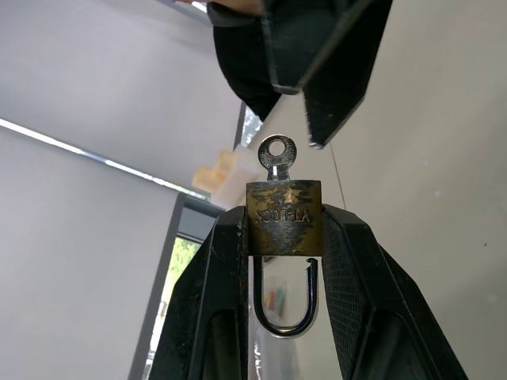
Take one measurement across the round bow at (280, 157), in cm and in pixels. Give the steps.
Actual size ≈ 1.3 cm
Opposite edges: (257, 157), (295, 157)
Apparent size = 295 - 257 = 38 px
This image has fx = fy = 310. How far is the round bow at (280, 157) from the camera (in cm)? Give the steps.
Distance from the camera = focal length · actual size / apparent size = 310 · 1.3 / 38 = 10.6 cm
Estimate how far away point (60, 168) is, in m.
0.845
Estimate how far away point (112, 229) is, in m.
0.816
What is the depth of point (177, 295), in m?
0.065
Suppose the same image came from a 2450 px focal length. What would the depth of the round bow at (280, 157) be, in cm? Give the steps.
Distance from the camera = focal length · actual size / apparent size = 2450 · 1.3 / 38 = 83.8 cm
